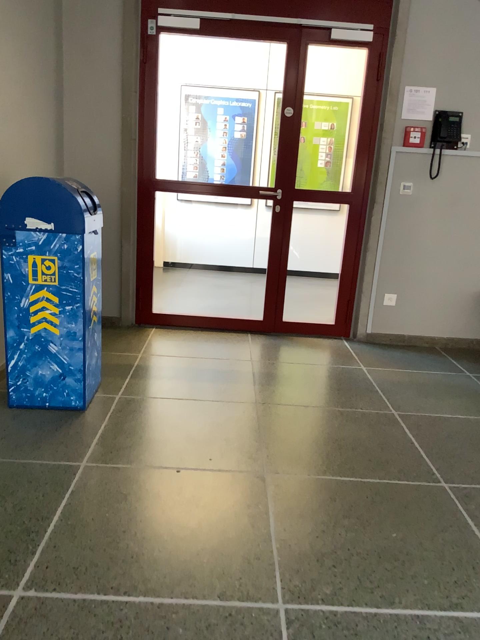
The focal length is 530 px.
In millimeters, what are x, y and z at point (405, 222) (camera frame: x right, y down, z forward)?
(1205, -657, 3877)

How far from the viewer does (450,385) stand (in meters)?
3.25

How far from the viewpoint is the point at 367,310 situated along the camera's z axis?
4.03 meters

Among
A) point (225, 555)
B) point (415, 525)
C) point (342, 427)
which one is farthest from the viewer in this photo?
point (342, 427)

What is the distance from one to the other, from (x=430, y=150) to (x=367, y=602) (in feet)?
10.2

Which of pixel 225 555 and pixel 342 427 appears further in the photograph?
pixel 342 427

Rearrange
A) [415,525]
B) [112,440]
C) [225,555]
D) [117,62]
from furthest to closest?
1. [117,62]
2. [112,440]
3. [415,525]
4. [225,555]

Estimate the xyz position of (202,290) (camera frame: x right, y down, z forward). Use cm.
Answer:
(-32, -20, 473)

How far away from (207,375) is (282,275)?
4.03 feet

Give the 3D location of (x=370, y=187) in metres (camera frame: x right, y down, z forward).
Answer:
(0.94, -0.90, 3.85)

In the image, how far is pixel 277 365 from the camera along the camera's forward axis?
11.2ft

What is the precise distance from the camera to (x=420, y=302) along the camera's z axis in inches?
158

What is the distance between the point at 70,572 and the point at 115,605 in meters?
0.19

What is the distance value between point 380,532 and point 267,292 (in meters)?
2.43

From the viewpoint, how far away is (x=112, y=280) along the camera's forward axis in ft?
13.0

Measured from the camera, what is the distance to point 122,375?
3039mm

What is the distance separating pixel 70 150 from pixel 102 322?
4.02 feet

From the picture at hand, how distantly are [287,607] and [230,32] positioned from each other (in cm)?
345

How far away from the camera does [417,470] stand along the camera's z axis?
2.23 meters

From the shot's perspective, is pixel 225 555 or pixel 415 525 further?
pixel 415 525

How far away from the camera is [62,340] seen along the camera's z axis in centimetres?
248

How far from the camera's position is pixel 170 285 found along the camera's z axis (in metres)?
4.82

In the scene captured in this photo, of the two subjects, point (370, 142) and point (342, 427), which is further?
point (370, 142)
